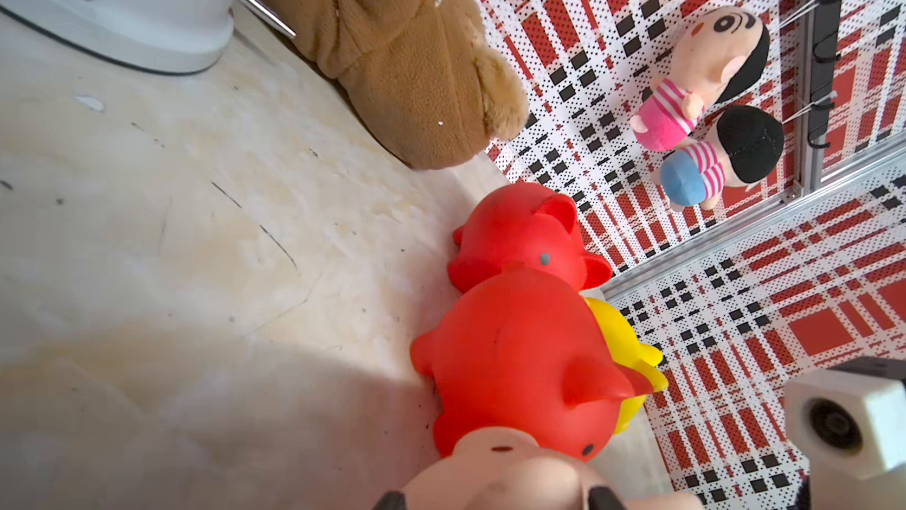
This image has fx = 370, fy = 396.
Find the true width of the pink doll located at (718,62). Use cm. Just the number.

8.9

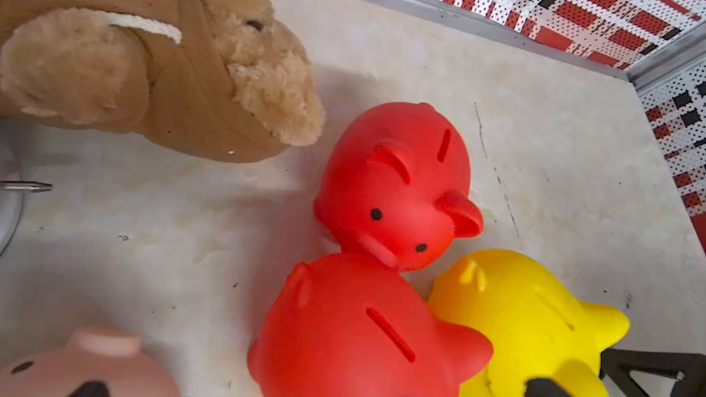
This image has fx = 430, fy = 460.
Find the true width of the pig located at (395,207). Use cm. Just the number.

10.9

